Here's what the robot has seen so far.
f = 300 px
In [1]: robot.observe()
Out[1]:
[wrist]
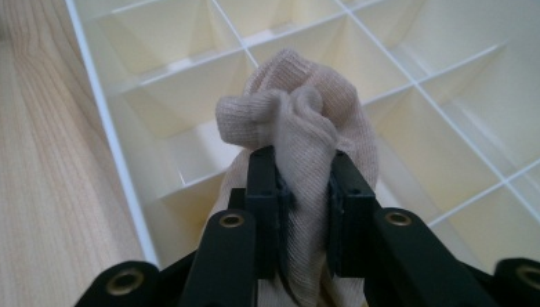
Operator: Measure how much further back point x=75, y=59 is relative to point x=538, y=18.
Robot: 6.8 cm behind.
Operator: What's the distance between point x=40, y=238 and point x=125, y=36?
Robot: I'd say 12.1 cm.
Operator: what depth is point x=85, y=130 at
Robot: Around 18.5 cm.
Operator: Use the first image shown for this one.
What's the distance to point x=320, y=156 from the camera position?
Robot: It's 8.4 cm away.
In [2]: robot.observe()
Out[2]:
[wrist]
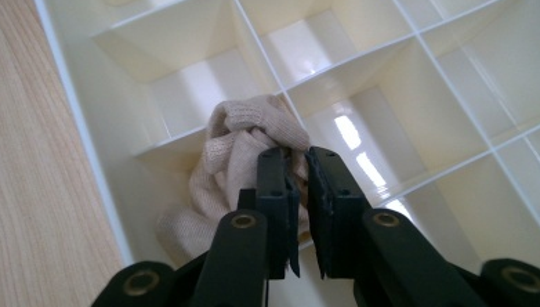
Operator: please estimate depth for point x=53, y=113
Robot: Approximately 17.1 cm.
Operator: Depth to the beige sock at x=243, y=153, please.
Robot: It's about 9.2 cm away.
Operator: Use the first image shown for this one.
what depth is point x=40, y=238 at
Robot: About 15.6 cm from the camera.
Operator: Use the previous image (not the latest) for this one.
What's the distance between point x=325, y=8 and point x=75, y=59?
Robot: About 17.7 cm.
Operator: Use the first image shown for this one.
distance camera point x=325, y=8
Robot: About 19.0 cm.
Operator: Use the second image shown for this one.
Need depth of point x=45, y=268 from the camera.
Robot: Roughly 15.2 cm from the viewpoint.
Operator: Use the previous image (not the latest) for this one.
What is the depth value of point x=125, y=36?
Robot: It's 17.8 cm away.
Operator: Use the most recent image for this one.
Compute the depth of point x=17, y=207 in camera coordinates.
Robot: Maybe 15.9 cm.
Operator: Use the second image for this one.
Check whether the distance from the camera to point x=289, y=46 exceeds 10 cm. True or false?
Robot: true
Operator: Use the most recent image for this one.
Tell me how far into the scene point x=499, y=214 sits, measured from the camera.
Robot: Looks like 13.3 cm.
